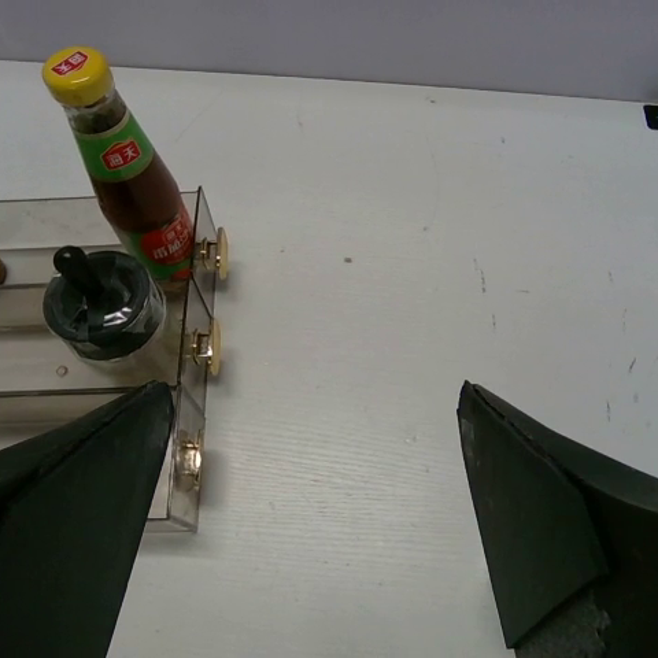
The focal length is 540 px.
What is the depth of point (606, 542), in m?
0.069
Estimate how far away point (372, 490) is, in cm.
36.3
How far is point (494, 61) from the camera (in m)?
0.509
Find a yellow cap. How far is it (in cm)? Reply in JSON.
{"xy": [78, 76], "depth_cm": 26.9}
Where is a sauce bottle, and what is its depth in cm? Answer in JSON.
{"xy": [133, 184], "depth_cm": 32.5}
